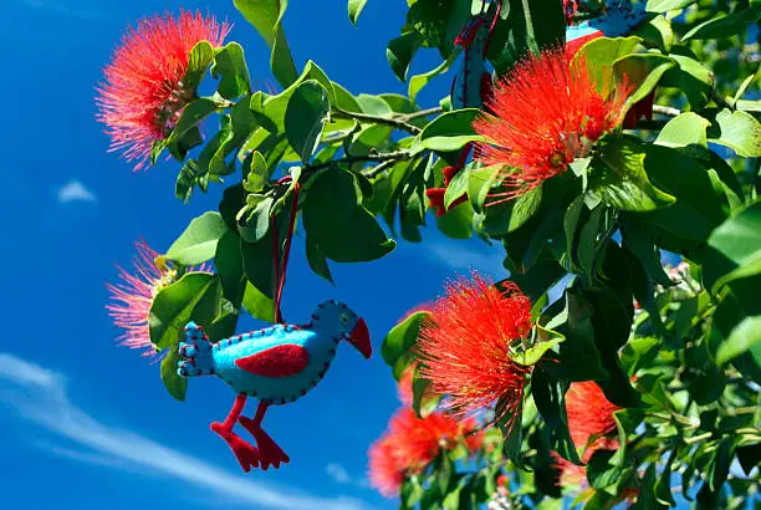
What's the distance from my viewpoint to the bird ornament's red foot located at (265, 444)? Looks like 0.782 m.
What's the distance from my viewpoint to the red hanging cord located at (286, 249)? Looks like 0.785 m.
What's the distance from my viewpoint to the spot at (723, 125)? Looks like 0.746 m.
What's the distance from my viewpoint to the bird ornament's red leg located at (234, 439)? Looks like 0.779 m.
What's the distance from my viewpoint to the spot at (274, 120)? Looks like 0.818 m.
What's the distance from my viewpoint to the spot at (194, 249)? Looks like 0.883 m.
